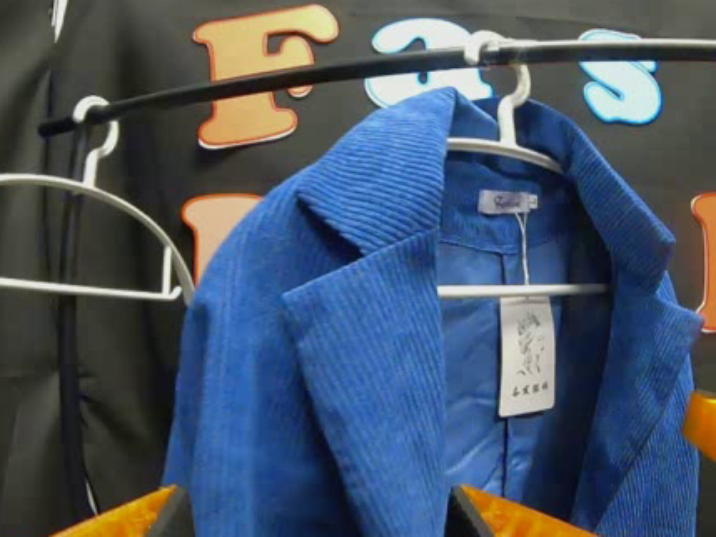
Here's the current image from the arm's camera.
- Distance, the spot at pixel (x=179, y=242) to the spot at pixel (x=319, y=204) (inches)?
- 27.5 inches
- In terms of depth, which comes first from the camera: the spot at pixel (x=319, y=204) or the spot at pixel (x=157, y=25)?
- the spot at pixel (x=319, y=204)
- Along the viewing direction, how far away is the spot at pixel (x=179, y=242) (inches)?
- 34.1 inches
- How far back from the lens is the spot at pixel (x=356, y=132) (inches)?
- 10.3 inches
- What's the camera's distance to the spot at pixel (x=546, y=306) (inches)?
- 13.0 inches
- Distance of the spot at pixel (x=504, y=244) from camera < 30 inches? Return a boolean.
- true
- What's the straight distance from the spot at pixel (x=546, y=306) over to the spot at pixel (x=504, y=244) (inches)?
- 2.1 inches
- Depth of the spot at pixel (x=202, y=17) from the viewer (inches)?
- 37.2 inches
